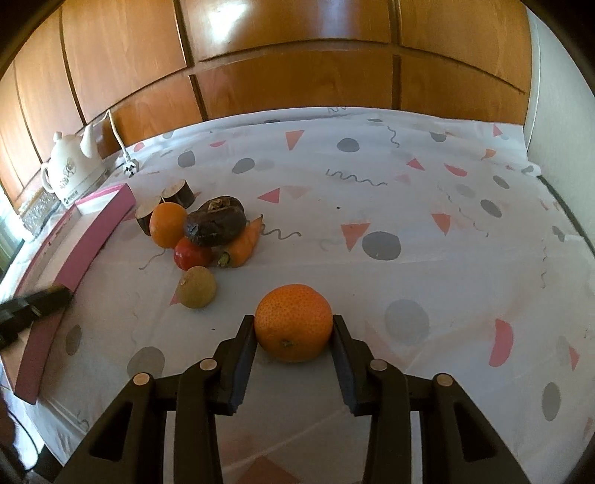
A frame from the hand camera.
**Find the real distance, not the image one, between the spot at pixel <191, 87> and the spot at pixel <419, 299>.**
0.511 m

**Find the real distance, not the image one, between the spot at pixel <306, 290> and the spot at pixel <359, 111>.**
0.387 m

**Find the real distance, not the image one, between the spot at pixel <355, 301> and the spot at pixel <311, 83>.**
0.400 m

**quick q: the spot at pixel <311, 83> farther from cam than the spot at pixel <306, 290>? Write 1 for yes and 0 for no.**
1

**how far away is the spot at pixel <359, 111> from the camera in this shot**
0.343 m

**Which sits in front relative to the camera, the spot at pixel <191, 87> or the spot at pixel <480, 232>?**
the spot at pixel <480, 232>

